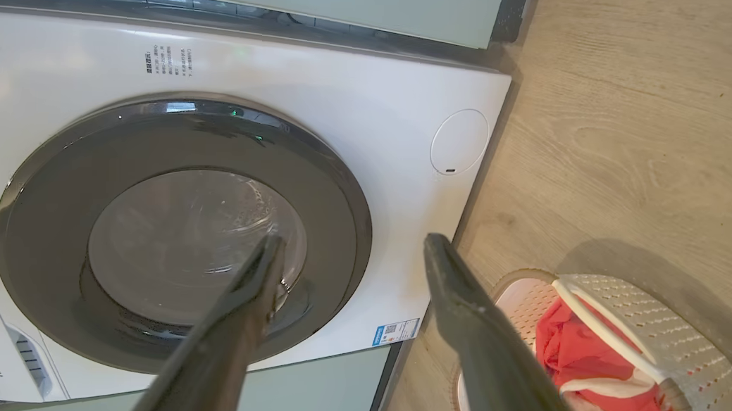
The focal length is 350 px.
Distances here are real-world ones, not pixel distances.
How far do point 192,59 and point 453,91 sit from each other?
345 millimetres

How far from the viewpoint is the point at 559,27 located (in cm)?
48.1

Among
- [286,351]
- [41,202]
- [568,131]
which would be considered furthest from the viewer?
[286,351]

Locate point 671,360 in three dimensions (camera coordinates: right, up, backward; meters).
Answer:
(0.254, -0.130, -0.296)

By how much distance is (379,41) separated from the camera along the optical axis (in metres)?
0.46

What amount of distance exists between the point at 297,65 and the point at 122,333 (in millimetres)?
467

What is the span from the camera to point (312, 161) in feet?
1.43

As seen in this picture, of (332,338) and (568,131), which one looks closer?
(568,131)

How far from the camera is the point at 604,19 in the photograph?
1.390 ft

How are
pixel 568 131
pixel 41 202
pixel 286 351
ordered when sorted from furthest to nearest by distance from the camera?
pixel 286 351, pixel 568 131, pixel 41 202

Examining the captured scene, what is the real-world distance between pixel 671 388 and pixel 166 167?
0.52m

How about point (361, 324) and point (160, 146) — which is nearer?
point (160, 146)

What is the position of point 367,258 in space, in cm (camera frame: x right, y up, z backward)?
(0.1, -8.4, -55.7)

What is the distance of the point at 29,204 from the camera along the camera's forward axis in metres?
0.37

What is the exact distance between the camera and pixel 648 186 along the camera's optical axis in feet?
1.29

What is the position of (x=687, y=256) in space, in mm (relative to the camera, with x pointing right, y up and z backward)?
(330, -53, -363)

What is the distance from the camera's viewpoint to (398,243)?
24.35 inches

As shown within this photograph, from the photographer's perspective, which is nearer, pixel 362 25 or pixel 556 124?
pixel 362 25

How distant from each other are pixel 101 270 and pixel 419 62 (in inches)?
20.73

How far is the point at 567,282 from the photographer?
35.4cm

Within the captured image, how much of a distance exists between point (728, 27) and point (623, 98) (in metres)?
0.11

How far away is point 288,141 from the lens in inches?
16.12

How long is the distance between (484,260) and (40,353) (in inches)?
28.60
